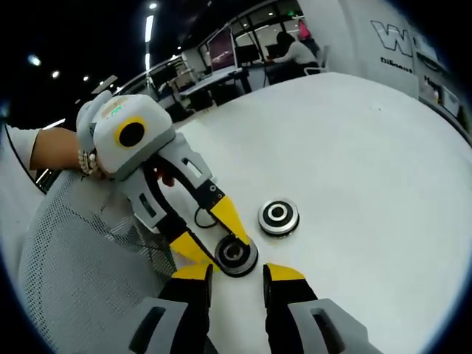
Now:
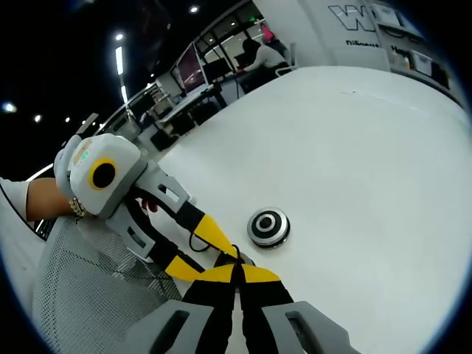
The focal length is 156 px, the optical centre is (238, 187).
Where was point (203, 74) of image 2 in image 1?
[234, 56]
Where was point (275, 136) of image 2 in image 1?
[297, 131]
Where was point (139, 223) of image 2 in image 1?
[153, 192]
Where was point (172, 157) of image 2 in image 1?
[187, 131]
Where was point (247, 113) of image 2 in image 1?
[271, 103]
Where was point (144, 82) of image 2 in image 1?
[169, 53]
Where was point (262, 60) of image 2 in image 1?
[294, 55]
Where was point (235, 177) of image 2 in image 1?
[252, 162]
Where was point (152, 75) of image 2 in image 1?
[179, 48]
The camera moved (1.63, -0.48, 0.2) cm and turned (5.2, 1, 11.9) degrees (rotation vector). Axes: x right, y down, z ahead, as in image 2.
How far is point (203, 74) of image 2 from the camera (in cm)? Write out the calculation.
Match in image 1: (234, 56)
Lens distortion: too large to triangulate
Depth by eye ≈ 50.7 cm
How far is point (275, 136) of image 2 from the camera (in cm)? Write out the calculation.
Match in image 1: (297, 131)
Lens distortion: too large to triangulate
Depth by eye ≈ 28.2 cm
